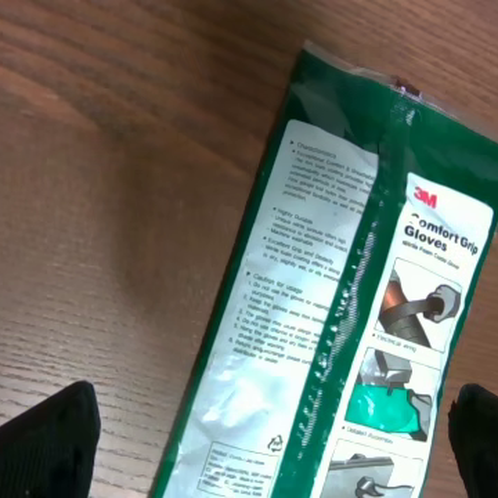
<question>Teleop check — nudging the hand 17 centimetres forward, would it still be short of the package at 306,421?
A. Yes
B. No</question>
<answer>B</answer>
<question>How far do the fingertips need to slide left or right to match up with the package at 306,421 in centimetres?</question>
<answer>right by 1.7 centimetres</answer>
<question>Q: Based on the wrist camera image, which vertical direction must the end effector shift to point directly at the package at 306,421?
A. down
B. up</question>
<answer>A</answer>
